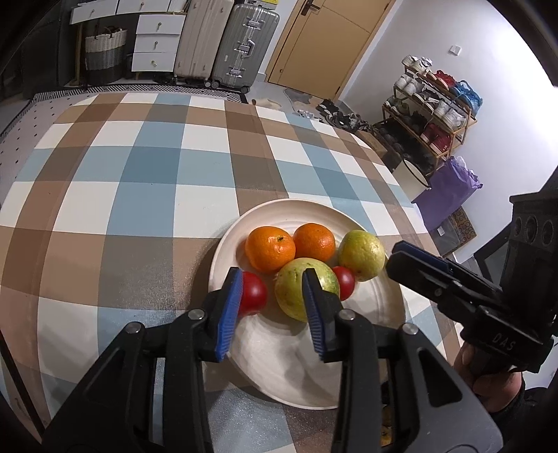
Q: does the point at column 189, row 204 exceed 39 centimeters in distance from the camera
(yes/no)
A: No
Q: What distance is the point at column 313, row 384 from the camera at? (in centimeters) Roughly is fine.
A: 14
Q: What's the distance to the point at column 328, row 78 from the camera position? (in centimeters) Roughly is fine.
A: 220
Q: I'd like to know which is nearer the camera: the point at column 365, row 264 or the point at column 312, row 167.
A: point at column 365, row 264
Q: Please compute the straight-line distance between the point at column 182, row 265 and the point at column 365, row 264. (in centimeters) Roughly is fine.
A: 18
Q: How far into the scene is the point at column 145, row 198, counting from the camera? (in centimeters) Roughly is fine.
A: 20
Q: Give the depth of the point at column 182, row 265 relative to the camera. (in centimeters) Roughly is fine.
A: 18
